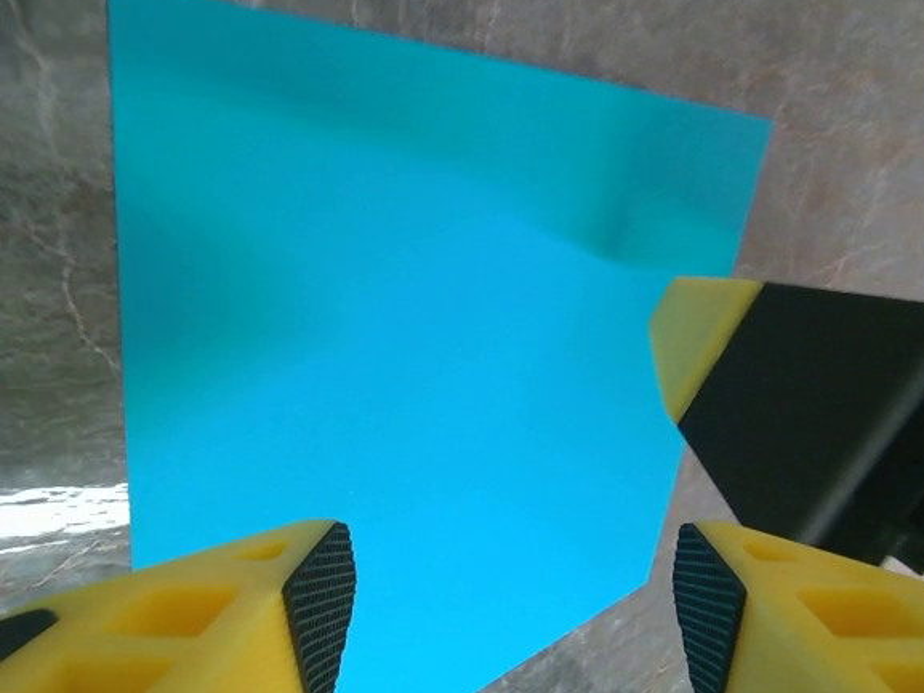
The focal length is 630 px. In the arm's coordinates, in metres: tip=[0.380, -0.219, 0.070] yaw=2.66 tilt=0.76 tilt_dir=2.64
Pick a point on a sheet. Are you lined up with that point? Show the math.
Sheet: pixel (402, 314)
Spot straight below the gripper: (333, 401)
Offset right in the picture ≈ 0.019 m
Offset up in the picture ≈ 0.014 m
Picture right, in the arm's axes = (cos(yaw), sin(yaw)) = (cos(2.66), sin(2.66)) = (-0.886, 0.463)
Picture up, in the arm's axes = (-sin(yaw), cos(yaw)) = (-0.463, -0.886)
Move = offset right * picture right + offset up * picture up = 0.019 * (-0.886, 0.463) + 0.014 * (-0.463, -0.886) = (-0.023, -0.004) m
Goal = tip + move = (0.380, -0.219) + (-0.023, -0.004) = (0.357, -0.223) m
Distance to move = sqrt((-0.023)^2 + (-0.004)^2) = 0.023 m
Lined up (within 0.02 m)? 0.023 >= 0.02, so no
